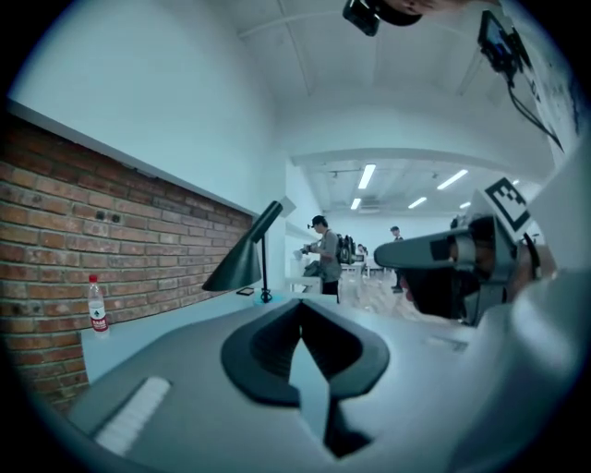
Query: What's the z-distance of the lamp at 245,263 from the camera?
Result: The depth is 0.32 m.
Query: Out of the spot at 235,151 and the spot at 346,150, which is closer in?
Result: Closer: the spot at 235,151
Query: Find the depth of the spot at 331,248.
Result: It's 1.54 m away.
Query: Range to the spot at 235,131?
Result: Close to 0.84 m.
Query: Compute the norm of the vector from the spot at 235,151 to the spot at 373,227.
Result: My estimate is 4.94 m.
